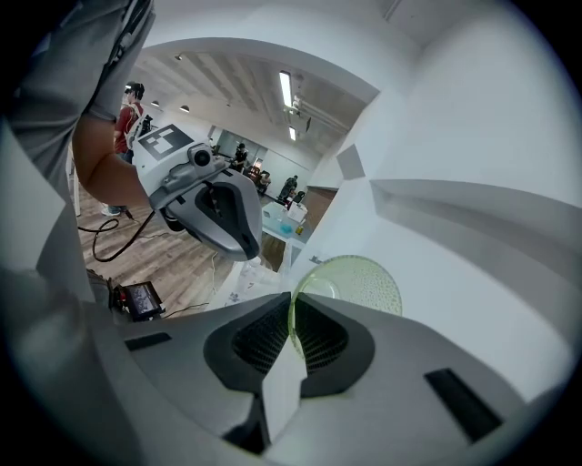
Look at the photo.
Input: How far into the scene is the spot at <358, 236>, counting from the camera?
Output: Maybe 81.5 centimeters.
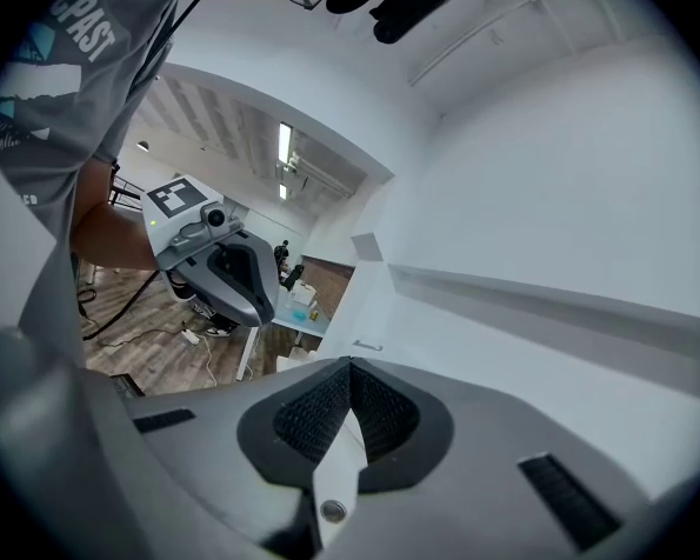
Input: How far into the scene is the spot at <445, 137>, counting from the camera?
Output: Maybe 108.9 centimeters.
